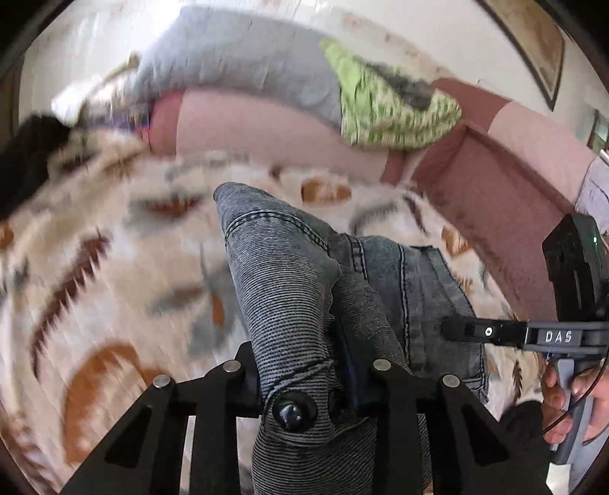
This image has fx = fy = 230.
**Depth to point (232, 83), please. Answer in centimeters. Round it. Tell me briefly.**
Estimated at 45 centimeters.

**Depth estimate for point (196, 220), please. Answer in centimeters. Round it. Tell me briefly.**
Maybe 33 centimeters.

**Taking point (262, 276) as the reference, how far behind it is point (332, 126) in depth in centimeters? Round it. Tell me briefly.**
Just about 47 centimeters.

